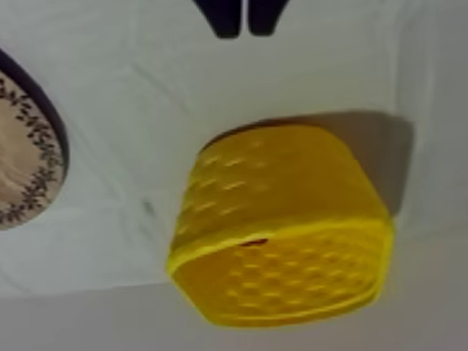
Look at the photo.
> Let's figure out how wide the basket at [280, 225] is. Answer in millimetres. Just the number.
176
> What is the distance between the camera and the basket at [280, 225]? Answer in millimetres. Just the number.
369
